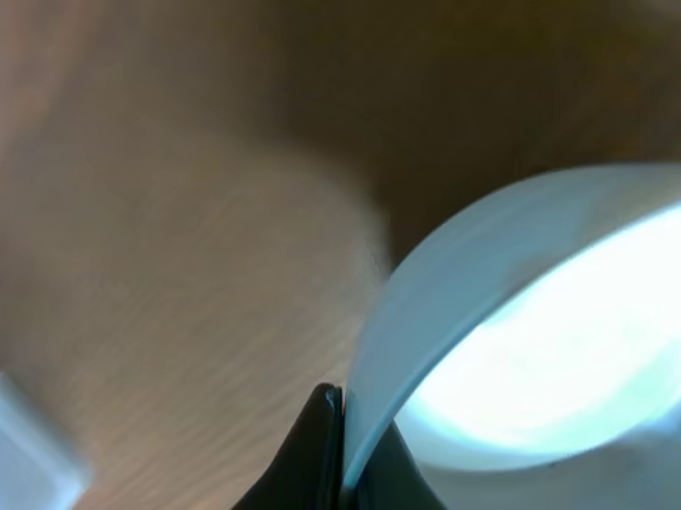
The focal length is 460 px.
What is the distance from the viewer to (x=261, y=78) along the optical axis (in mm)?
135

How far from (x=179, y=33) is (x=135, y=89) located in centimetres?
2.4

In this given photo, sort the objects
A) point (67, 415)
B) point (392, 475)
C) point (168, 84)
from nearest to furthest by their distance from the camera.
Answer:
point (392, 475)
point (168, 84)
point (67, 415)

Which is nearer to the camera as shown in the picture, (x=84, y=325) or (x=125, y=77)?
(x=125, y=77)

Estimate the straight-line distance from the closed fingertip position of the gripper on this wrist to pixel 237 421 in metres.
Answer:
0.101

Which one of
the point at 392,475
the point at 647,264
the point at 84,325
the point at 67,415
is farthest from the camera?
the point at 67,415

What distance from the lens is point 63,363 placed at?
197mm

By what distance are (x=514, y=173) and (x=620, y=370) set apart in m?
0.067

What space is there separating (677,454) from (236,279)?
146 millimetres

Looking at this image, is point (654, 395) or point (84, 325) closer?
point (654, 395)

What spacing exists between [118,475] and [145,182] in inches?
5.68

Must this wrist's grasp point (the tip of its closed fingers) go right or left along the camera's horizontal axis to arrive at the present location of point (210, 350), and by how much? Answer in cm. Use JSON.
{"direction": "left", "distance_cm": 4.9}

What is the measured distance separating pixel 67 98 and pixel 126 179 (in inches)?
1.29

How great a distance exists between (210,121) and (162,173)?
0.026 meters

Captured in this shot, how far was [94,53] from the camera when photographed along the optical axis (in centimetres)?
14.6

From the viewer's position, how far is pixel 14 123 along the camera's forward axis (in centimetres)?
16.3

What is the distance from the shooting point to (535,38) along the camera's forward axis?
0.372ft

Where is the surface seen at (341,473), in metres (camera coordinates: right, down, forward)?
(0.000, 0.032, 0.067)

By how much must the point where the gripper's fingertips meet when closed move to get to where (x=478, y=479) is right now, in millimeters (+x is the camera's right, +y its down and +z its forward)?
(40, 30, 36)

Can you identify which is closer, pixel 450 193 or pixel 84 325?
pixel 450 193

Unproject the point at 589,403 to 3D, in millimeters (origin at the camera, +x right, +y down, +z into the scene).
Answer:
(75, 45, 138)

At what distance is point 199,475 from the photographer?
198mm

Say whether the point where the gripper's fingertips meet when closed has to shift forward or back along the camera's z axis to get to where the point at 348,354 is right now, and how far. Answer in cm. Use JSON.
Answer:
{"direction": "forward", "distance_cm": 6.3}

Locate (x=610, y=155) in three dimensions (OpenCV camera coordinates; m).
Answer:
(0.070, -0.026, 0.118)

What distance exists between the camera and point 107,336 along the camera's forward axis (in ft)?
0.607

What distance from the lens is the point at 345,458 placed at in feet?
0.222

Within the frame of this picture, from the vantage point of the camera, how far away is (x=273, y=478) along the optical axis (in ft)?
0.205
